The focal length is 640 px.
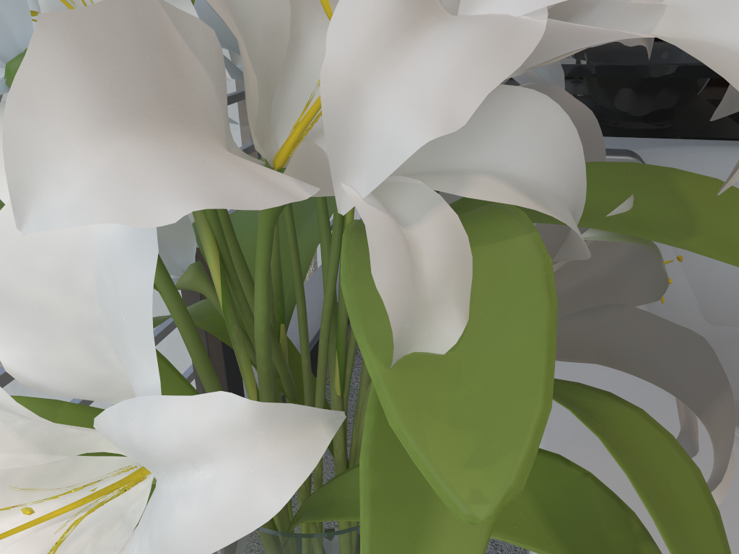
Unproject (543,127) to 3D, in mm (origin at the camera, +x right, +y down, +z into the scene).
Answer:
(56, -46, 208)

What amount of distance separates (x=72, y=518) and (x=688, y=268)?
212cm

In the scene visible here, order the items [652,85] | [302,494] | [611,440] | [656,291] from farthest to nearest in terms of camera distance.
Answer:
[652,85] → [302,494] → [656,291] → [611,440]

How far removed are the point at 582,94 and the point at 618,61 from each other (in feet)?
0.74

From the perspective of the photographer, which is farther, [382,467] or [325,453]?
[325,453]

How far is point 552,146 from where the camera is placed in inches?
8.2

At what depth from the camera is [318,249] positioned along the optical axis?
2.40m

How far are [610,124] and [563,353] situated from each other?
334 centimetres

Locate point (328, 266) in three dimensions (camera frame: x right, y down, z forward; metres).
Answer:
(-0.02, 0.00, 0.34)

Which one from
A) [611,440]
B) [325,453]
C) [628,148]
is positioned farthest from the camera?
[628,148]

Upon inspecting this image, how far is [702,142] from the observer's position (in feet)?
7.09

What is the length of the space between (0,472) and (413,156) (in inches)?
7.4

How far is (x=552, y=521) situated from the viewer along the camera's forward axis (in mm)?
284

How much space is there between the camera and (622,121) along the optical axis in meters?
3.33

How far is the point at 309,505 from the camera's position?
347mm

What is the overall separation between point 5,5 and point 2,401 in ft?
0.47

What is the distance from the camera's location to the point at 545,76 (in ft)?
1.37

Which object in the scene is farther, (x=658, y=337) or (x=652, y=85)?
(x=652, y=85)

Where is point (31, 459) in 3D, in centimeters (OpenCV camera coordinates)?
(-13, 7, 24)

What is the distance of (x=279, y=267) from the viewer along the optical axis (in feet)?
1.25

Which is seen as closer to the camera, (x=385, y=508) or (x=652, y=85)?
(x=385, y=508)

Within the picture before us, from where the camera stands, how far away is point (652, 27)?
0.18 m

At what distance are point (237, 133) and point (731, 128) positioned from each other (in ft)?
8.29
